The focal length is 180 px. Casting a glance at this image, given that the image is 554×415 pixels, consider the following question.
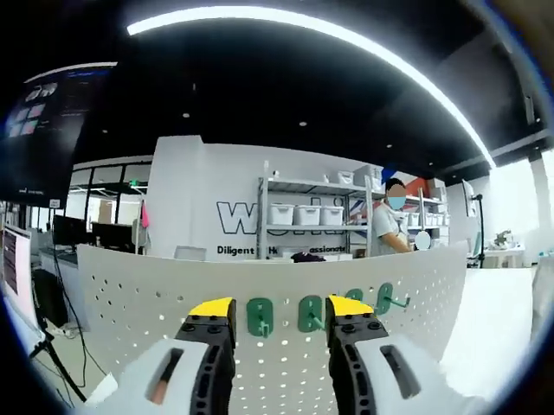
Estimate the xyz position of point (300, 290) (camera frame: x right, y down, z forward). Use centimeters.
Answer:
(2.2, 7.5, 16.8)

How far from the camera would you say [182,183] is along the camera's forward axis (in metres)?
2.386

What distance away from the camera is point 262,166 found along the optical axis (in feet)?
9.162

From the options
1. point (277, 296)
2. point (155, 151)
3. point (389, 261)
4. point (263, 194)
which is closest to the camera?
point (277, 296)

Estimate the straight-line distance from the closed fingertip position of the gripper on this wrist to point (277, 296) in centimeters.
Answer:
4.8

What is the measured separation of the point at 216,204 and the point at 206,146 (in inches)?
38.43

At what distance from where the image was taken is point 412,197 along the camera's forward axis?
2.716 metres

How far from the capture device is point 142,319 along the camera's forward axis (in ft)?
0.435

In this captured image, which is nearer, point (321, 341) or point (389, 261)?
point (321, 341)

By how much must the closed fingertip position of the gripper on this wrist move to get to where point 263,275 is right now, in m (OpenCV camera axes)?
(-0.011, 0.007, 0.039)

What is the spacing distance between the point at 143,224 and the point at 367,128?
3.521m

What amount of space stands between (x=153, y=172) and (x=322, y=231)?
283.5cm

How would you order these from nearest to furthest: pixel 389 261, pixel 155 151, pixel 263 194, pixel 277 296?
pixel 277 296 → pixel 389 261 → pixel 263 194 → pixel 155 151

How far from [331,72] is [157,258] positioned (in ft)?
7.391

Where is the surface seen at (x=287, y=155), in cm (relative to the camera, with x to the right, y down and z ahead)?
(15.1, -95.4, 290.2)

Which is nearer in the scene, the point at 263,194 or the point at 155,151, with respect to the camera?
the point at 263,194

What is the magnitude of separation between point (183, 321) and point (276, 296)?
0.331ft

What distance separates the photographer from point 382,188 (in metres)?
2.558

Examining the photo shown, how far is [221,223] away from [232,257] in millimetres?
513

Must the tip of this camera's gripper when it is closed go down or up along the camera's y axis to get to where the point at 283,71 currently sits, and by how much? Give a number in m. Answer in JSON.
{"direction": "up", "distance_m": 1.622}

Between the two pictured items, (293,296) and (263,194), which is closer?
(293,296)

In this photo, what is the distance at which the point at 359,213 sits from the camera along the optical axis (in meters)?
2.776

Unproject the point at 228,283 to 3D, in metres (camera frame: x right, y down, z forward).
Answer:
(-0.046, 0.064, 0.156)

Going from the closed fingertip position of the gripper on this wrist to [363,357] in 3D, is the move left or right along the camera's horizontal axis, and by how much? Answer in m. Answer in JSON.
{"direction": "right", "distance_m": 0.030}

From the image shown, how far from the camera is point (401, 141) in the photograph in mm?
2520

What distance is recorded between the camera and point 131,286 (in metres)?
0.135

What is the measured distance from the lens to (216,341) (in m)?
0.061
